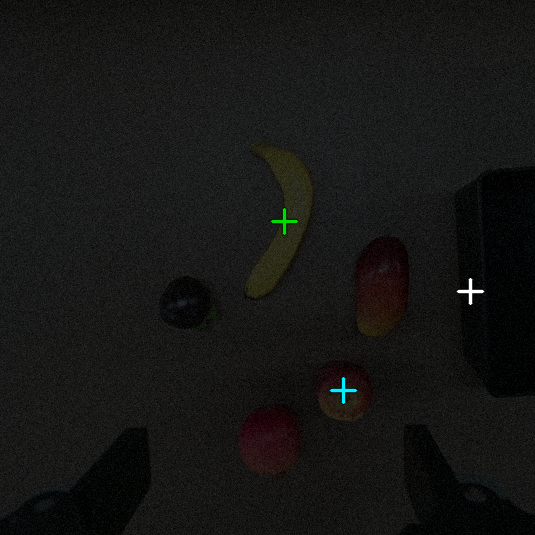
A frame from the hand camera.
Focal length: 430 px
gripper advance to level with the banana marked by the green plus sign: 35cm
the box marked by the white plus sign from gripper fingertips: 38cm
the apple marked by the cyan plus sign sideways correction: 5cm right
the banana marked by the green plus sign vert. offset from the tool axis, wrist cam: 9cm up
